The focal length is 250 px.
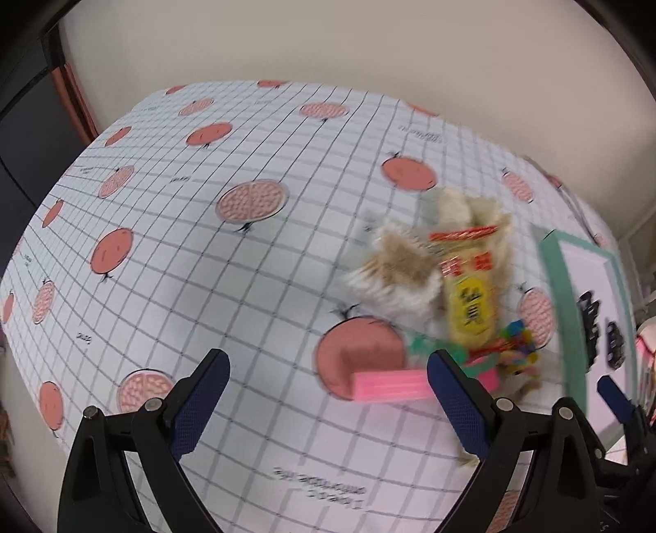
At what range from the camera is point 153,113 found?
354 mm

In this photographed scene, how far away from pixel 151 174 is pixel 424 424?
1.365 feet

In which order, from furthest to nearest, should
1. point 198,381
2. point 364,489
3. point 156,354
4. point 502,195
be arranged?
point 502,195 → point 156,354 → point 364,489 → point 198,381

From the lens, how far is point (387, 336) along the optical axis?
0.185 meters

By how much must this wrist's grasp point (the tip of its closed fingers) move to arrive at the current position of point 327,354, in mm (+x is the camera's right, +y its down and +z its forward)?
(1, 17, 47)

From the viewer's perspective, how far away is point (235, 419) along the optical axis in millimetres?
153

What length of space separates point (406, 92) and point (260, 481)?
0.592 m

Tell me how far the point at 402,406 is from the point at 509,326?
0.340 ft

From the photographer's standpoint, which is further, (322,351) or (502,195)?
(502,195)

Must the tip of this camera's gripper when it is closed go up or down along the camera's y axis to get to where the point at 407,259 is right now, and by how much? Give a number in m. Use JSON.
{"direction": "up", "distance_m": 0.052}

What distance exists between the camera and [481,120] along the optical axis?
345 mm

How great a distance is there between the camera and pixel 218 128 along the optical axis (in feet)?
0.987

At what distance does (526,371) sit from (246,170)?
13.06 inches

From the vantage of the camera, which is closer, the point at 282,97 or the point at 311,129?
the point at 311,129

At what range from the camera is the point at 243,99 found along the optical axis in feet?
1.131

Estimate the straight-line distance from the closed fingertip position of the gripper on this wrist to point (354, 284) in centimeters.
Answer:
5.8

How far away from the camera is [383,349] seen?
180 millimetres

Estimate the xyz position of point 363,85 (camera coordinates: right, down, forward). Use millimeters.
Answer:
(71, -387, 382)

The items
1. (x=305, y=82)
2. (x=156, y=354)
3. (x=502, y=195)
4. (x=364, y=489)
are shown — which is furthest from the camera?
(x=305, y=82)

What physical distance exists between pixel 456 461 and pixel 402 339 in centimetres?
11.5

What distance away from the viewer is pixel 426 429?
0.505 ft

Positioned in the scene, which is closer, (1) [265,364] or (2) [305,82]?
(1) [265,364]

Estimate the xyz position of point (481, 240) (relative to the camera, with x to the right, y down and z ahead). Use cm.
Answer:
(11.8, -3.2, 16.4)

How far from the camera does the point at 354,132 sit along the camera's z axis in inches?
11.69

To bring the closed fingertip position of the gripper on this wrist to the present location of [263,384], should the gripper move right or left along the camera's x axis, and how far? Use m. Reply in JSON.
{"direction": "left", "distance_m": 0.045}

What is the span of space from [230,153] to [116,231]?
0.569 ft

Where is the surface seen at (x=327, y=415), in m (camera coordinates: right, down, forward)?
(0.001, 0.093, 0.159)
